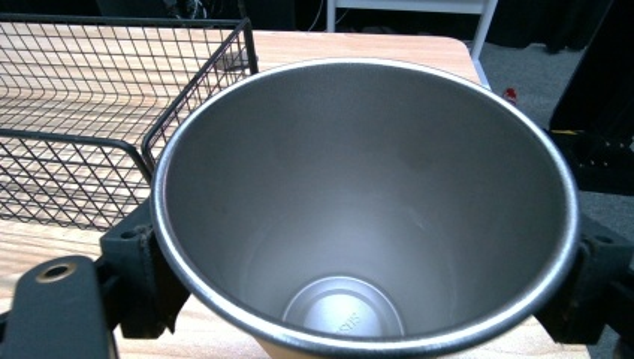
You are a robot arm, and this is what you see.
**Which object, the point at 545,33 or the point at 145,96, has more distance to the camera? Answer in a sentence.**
The more distant is the point at 545,33.

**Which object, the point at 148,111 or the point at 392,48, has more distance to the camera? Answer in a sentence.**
The more distant is the point at 392,48.

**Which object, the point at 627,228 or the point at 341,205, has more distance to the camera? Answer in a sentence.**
The more distant is the point at 627,228.

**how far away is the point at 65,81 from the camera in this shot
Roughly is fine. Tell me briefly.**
329 mm.

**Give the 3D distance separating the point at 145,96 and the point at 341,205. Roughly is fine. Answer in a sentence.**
That's roughly 264 mm.

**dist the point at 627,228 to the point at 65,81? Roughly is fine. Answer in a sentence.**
The distance is about 1288 mm.

